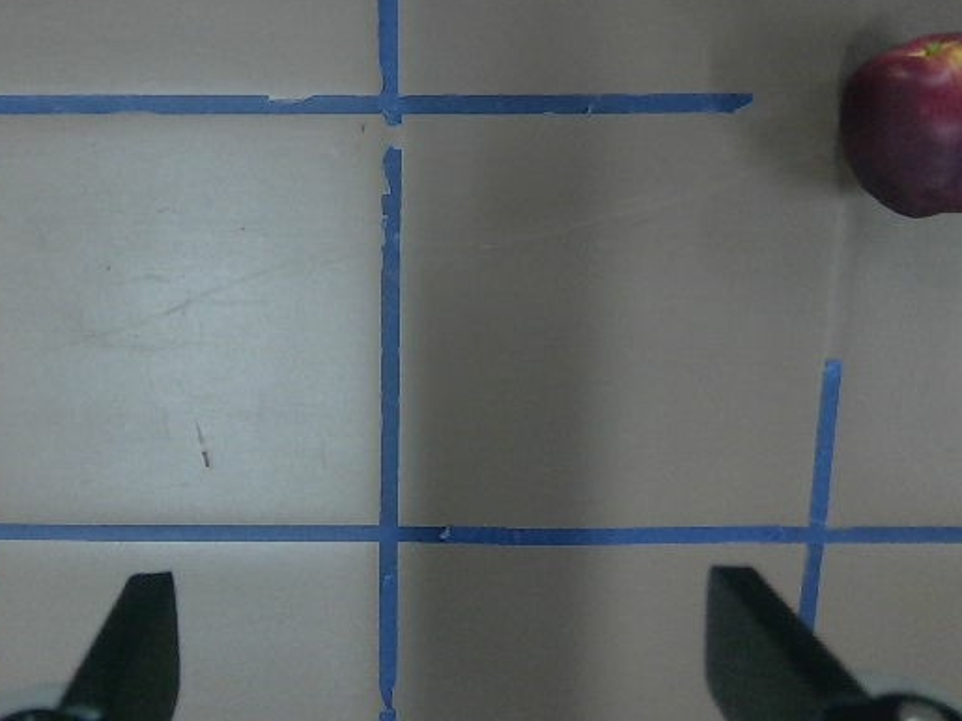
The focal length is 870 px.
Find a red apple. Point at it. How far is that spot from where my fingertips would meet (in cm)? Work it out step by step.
Where the fingertips would meet: at (436, 586), depth ~ 16.0 cm
Red apple: at (901, 99), depth ~ 38.8 cm
Forward = object depth - fingertip depth = 38.8 - 16.0 = 22.8 cm
Right of the fingertips ~ 22.6 cm
Down from the fingertips ~ -13.7 cm
Total distance = sqrt(forward**2 + right**2 + down**2) = sqrt(22.8**2 + 22.6**2 + (-13.7)**2) = 34.9 cm
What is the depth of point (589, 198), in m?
0.453
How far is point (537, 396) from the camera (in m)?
0.474
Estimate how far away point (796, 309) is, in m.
0.463
